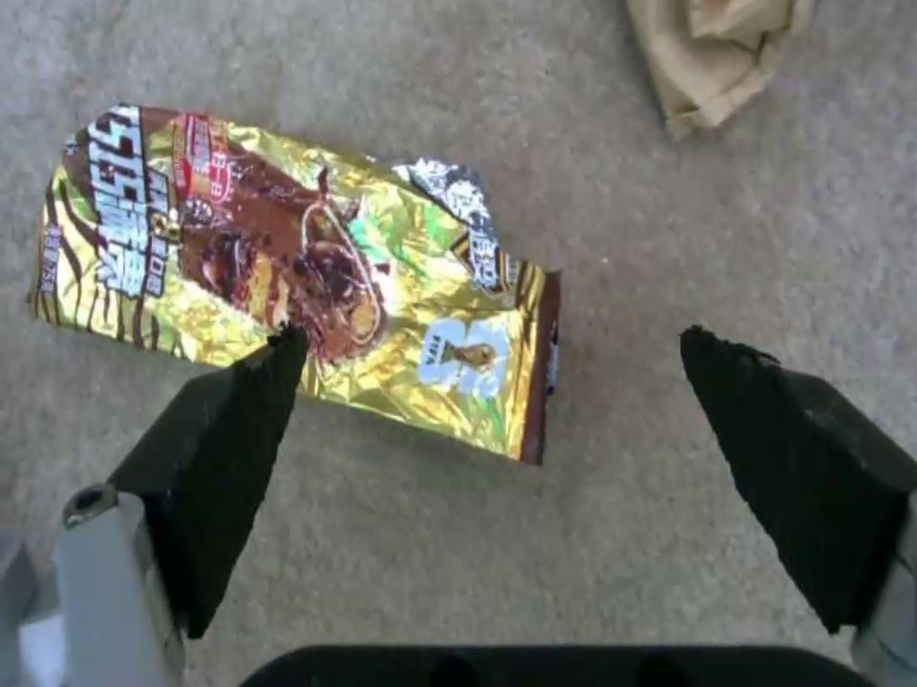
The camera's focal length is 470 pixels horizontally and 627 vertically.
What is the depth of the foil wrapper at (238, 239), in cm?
15.9
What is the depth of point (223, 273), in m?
0.165
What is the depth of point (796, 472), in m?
0.087
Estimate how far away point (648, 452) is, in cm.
16.4
